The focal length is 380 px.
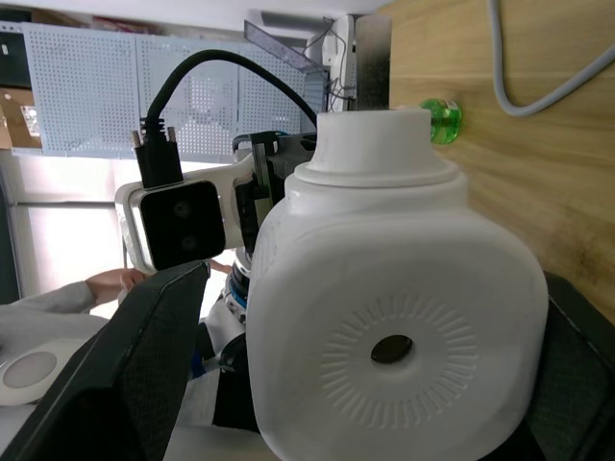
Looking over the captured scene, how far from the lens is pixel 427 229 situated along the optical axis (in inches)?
2.54

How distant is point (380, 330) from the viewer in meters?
0.072

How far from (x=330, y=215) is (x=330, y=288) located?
13 mm

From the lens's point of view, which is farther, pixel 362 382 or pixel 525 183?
pixel 525 183

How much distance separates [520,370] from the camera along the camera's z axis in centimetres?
7.4

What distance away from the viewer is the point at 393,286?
0.068 meters

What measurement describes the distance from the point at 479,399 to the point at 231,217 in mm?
148

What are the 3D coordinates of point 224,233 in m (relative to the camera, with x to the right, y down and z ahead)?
(-0.043, 0.002, 0.194)

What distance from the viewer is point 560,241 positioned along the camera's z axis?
9.17 inches

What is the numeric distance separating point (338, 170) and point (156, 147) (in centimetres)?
13.6

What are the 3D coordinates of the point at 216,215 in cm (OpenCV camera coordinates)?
(-4.6, -0.7, 19.0)

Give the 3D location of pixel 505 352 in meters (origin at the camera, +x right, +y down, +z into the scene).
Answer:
(0.039, 0.024, 0.073)

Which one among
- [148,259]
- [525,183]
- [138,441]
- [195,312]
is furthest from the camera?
[525,183]

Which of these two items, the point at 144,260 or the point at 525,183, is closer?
the point at 144,260

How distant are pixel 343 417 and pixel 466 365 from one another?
0.027m

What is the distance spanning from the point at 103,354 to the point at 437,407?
0.065 metres

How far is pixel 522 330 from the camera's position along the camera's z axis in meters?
0.071

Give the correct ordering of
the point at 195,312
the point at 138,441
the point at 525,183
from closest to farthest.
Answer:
1. the point at 138,441
2. the point at 195,312
3. the point at 525,183

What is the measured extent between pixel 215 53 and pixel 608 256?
0.239m

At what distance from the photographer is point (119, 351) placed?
0.061 meters

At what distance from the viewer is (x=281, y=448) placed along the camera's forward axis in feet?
0.257

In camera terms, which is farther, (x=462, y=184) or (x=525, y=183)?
(x=525, y=183)

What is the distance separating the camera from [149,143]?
6.95 inches
